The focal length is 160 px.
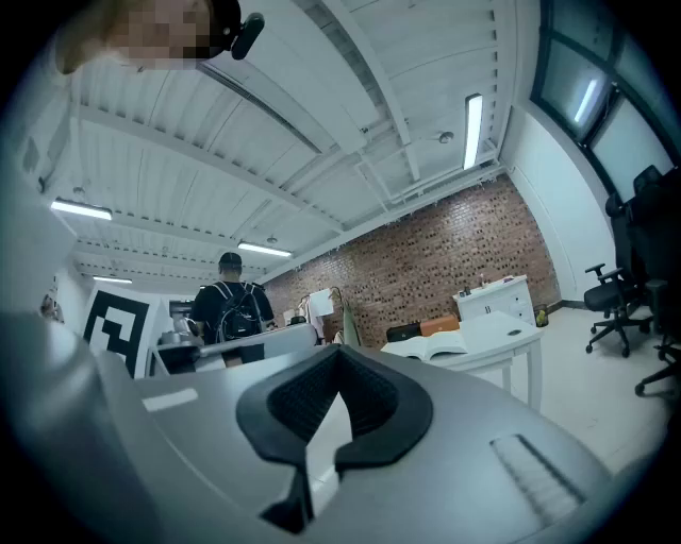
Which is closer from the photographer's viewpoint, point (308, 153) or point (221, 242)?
point (308, 153)

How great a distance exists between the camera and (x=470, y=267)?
213.1 cm

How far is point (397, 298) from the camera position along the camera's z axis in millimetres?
2735

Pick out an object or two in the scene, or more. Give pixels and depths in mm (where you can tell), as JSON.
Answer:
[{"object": "book", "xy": [445, 342], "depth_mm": 603}, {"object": "table", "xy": [492, 342]}]

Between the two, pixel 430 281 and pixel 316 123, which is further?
pixel 430 281

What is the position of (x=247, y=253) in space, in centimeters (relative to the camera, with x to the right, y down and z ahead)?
(-230.8, -34.7, 367.2)

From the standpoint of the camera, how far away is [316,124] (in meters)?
1.166

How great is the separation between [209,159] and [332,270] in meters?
2.902

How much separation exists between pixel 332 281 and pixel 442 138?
3.111 meters

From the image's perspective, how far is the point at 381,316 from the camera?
112.12 inches

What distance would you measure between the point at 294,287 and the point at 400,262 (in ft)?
9.142

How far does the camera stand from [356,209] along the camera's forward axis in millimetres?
3084

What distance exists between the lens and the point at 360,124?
1.191 m

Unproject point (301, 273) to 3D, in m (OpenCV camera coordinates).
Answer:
(-1.001, 0.162, 4.093)

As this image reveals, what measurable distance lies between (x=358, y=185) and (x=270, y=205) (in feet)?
4.681

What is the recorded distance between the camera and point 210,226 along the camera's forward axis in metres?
2.400

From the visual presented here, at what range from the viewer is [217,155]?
52.58 inches
